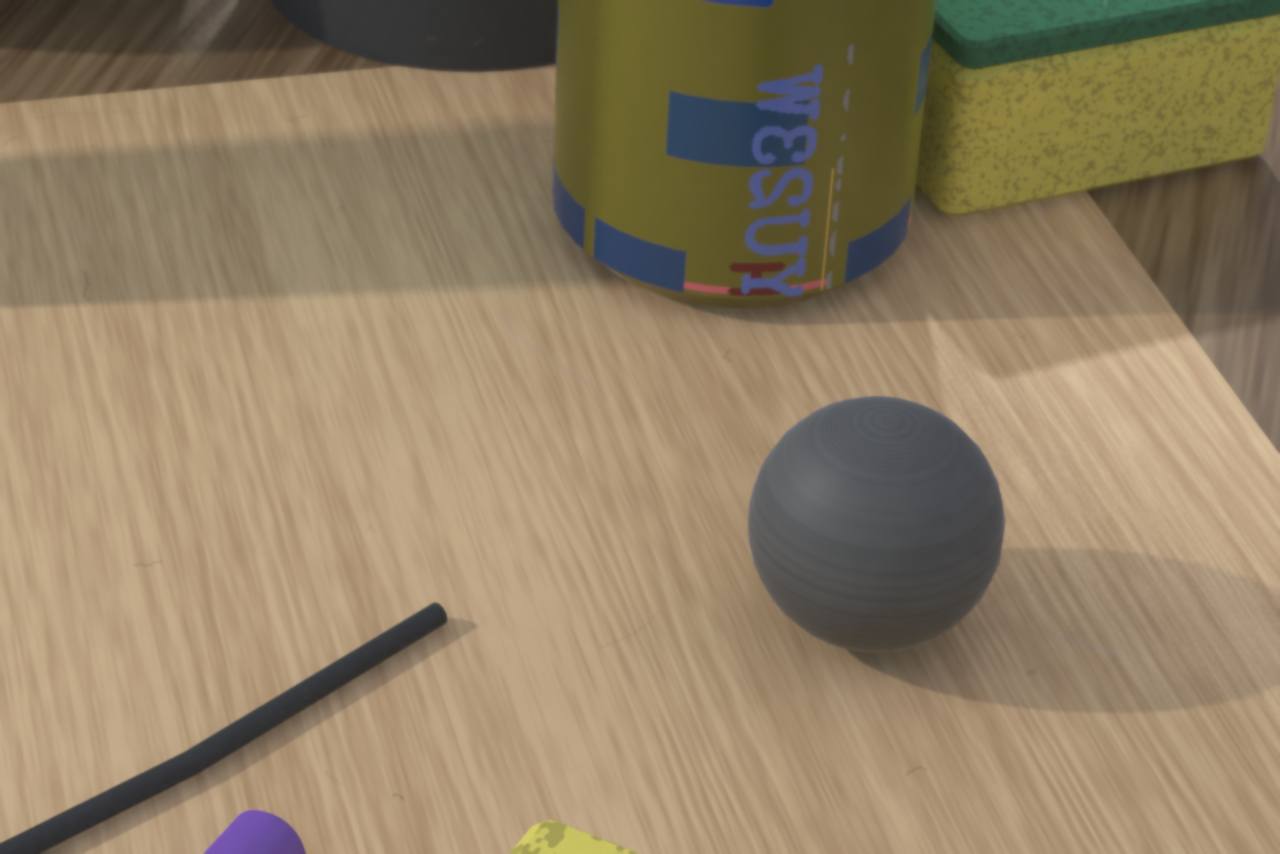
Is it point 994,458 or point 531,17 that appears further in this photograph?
point 531,17

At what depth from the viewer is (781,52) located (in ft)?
1.694

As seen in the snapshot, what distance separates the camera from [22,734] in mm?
452

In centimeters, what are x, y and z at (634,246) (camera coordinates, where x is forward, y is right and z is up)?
(54.6, -0.1, 3.3)

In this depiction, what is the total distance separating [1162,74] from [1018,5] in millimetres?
33

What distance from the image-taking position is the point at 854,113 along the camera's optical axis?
529 mm

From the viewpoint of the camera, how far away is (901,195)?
0.553 meters

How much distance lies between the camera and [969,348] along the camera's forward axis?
546 millimetres

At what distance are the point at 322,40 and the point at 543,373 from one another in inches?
5.00

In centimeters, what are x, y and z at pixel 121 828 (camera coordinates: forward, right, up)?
(43.7, -7.5, -5.8)

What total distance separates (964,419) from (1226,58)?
0.107 meters

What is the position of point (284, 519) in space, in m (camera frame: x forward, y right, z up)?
(0.497, -0.058, -0.015)

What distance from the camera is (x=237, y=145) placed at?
593mm

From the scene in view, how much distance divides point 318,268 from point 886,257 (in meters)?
0.105

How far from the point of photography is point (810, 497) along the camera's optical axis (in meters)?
0.454

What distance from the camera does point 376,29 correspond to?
2.028 ft

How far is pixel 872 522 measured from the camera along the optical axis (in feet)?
1.478

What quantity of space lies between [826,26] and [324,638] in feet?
0.448

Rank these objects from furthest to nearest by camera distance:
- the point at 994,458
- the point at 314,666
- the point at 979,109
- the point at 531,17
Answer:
the point at 531,17 > the point at 979,109 > the point at 994,458 > the point at 314,666

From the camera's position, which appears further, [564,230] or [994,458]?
[564,230]

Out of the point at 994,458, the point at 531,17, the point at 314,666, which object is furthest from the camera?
the point at 531,17

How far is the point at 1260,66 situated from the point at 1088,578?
14.4 cm

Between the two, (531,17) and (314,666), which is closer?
(314,666)
